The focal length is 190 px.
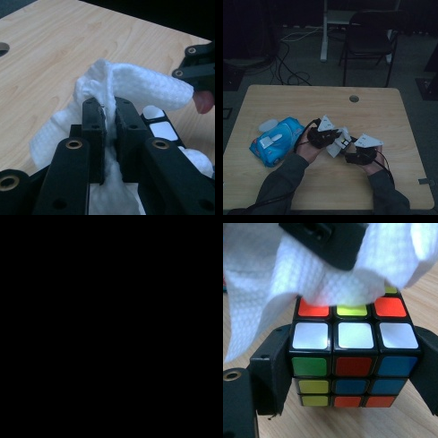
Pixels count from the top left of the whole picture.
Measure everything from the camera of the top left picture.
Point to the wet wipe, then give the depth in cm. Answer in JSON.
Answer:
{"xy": [131, 82], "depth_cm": 10.8}

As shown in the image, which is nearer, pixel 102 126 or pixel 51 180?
pixel 51 180

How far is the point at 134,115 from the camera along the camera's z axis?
0.294 ft

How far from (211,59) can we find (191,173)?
13.5cm

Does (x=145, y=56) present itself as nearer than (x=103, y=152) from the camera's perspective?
No

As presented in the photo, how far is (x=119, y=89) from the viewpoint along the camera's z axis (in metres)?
0.110

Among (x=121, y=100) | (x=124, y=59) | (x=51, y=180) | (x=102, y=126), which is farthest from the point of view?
(x=124, y=59)

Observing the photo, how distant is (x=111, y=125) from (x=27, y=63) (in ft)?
0.878

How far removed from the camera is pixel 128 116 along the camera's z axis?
88mm

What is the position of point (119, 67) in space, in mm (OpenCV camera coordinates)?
(6, -20, 100)

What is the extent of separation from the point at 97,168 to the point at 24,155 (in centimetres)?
16.2

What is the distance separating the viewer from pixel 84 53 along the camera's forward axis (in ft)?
1.098

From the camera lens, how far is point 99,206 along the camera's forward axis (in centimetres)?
7.8

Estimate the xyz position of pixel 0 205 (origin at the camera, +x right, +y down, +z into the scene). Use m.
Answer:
(-0.027, 0.025, 0.046)

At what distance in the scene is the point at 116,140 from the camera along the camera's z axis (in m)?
0.089

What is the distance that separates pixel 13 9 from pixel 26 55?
160.8cm

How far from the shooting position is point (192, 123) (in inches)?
10.15

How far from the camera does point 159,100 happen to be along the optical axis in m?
0.121
